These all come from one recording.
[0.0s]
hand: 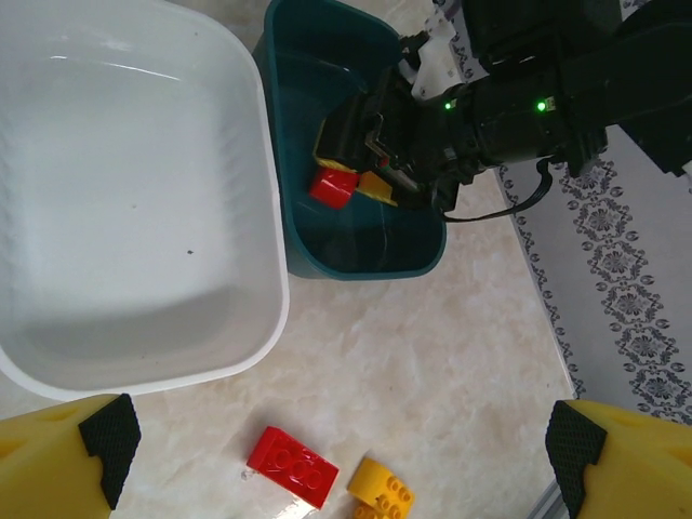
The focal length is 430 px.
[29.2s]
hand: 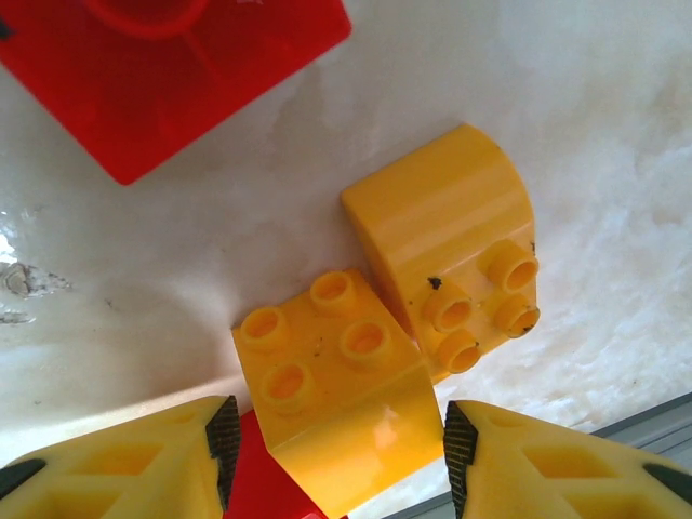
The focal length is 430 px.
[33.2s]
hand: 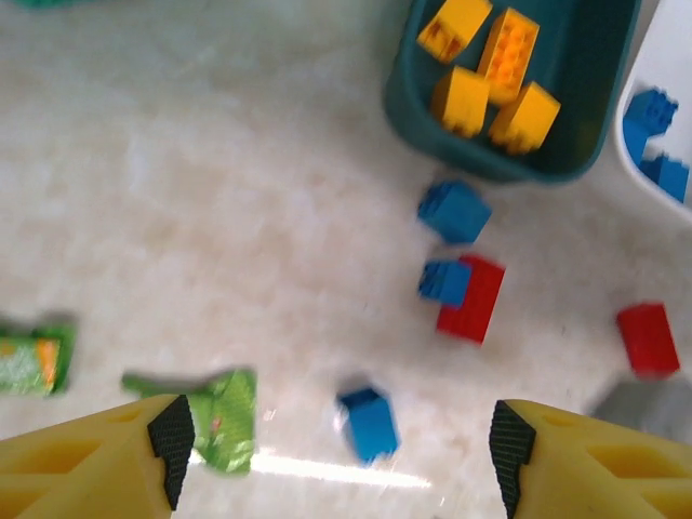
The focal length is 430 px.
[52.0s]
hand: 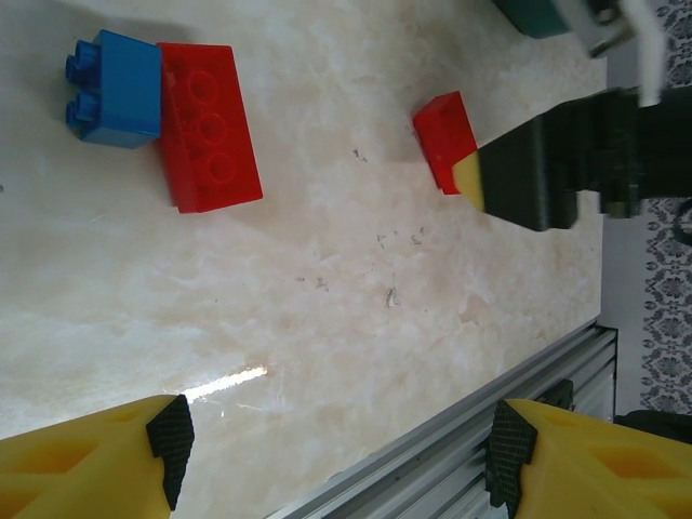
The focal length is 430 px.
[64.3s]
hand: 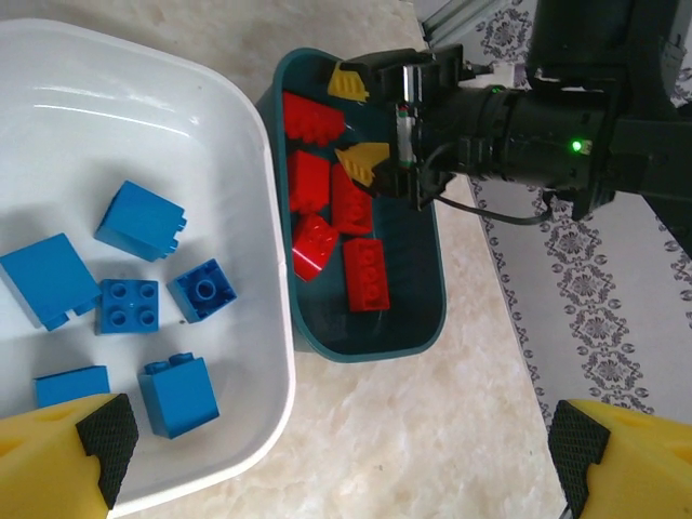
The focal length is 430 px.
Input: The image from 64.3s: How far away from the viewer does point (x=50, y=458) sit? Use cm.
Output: The camera is 6.9 centimeters from point (x=50, y=458).
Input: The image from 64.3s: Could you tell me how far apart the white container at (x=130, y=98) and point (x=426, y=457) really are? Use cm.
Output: Around 39.6 centimeters, point to point.
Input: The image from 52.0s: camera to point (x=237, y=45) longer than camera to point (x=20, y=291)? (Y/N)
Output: Y
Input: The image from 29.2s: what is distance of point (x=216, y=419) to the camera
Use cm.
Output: That's 7.9 centimeters.
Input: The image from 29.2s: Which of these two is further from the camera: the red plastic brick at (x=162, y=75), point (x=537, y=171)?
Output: Point (x=537, y=171) is further.
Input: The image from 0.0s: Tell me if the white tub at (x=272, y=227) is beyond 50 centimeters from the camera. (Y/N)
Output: N
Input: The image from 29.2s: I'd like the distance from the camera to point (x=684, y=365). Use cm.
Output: About 23.4 centimeters.
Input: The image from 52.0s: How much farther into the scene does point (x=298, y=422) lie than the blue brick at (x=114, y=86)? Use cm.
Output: I'd say 10.0 centimeters.
